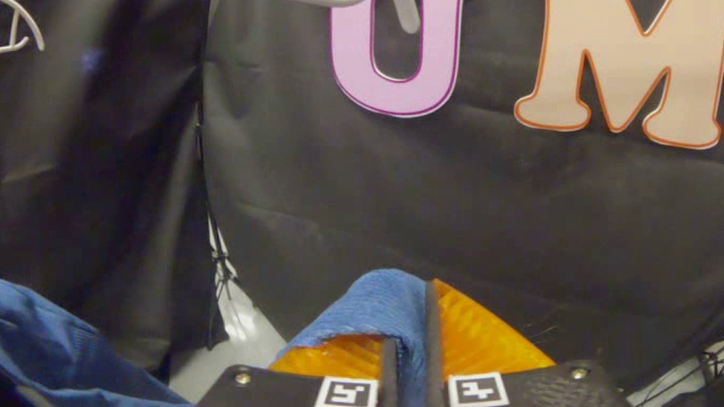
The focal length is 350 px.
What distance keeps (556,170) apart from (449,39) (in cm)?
27.2

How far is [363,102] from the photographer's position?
55.6 cm

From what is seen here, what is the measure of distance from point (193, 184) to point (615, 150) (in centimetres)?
85.4

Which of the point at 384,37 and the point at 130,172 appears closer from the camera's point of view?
the point at 384,37

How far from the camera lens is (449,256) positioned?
574mm

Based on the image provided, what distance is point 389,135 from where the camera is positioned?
551 mm

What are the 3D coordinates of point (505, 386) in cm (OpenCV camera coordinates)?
(3.1, 5.1, 6.5)

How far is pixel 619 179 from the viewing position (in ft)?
1.26

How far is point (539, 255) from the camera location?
19.37 inches

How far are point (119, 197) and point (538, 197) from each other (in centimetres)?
81.5

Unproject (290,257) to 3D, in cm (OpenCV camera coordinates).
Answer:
(-16.7, 14.6, 77.4)

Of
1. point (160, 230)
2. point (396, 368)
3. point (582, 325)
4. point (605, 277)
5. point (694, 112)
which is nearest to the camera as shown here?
point (396, 368)

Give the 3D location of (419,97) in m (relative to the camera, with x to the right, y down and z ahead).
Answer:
(0.089, -0.186, 0.497)

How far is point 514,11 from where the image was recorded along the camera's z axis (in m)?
0.36

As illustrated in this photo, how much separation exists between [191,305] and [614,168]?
108.7cm

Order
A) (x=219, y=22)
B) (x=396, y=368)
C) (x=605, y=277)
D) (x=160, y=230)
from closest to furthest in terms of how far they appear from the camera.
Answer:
(x=396, y=368)
(x=605, y=277)
(x=219, y=22)
(x=160, y=230)

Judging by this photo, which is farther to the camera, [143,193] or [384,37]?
[143,193]

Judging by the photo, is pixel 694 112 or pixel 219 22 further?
pixel 219 22

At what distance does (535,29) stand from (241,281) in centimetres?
98.6

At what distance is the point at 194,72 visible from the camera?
2.147 ft

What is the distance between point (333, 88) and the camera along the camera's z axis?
0.58 metres

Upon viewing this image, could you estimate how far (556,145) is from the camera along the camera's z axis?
0.41 m

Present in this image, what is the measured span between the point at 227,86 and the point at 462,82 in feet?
1.68
